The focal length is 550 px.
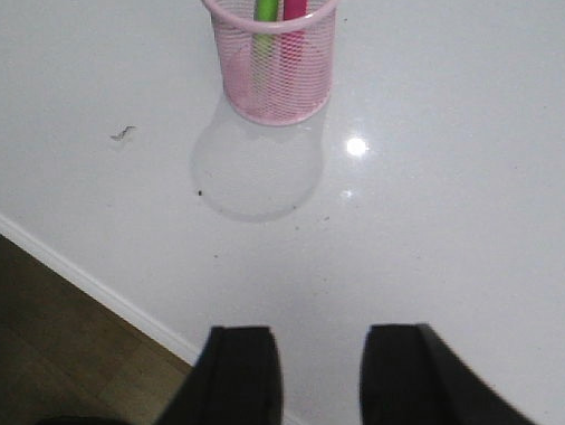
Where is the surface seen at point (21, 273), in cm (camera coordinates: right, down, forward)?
(-54.9, 12.9, 119.6)

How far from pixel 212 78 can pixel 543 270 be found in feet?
0.884

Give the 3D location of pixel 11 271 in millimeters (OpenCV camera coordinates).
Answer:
(-572, 124, 1200)

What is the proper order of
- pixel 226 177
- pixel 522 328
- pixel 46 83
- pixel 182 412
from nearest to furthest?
pixel 182 412 → pixel 522 328 → pixel 226 177 → pixel 46 83

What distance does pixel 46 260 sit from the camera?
0.362m

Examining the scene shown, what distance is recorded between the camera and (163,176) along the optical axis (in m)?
0.386

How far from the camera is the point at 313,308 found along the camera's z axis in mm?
341

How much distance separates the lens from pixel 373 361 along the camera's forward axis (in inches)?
4.08

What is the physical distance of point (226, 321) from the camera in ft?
1.115

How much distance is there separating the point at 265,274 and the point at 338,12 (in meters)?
0.228

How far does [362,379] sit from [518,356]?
0.829ft

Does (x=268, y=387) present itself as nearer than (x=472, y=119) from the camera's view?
Yes

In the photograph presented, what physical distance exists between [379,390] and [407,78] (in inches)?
13.93

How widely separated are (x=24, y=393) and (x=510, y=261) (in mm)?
1034

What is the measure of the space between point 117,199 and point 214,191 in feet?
0.214

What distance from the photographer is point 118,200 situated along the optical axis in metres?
0.378

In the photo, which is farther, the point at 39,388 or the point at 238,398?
the point at 39,388

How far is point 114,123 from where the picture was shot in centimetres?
40.5

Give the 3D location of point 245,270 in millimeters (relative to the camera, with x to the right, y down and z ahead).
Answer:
(-24, 37, 354)

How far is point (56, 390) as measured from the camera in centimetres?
109.1

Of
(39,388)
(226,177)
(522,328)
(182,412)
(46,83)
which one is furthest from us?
(39,388)

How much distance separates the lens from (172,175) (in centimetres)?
38.6

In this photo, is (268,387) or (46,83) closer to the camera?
(268,387)
